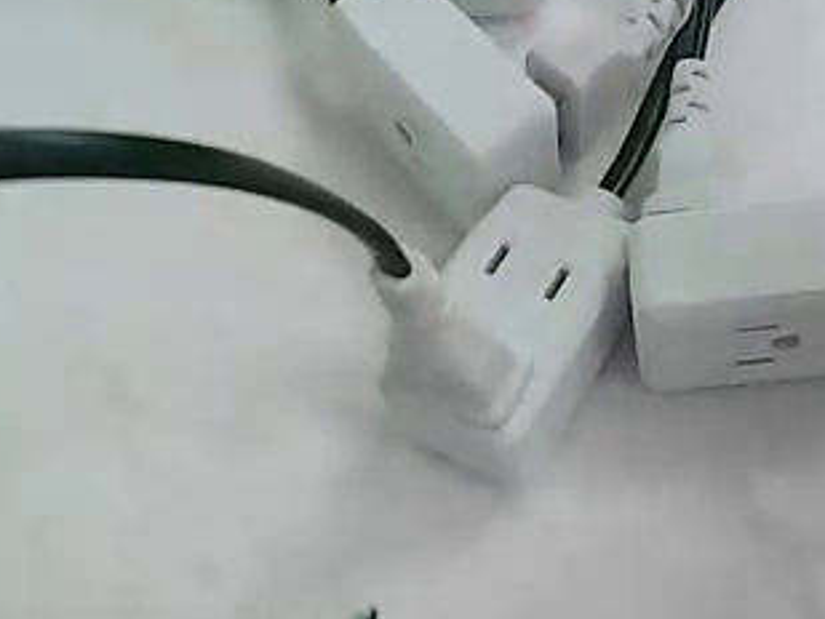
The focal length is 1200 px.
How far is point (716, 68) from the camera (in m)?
0.242
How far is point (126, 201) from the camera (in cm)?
25.8
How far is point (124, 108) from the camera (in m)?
0.270
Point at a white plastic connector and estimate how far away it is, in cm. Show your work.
Pixel: (535, 281)
Edges: (440, 453), (599, 193)
Size in pixels = √((599 − 440)² + (453 − 193)²) = 305 px
Real size ≈ 5.7 cm
Depth = focal length × real size ÷ size in pixels = 1200 × 5.7 ÷ 305 = 22.4 cm
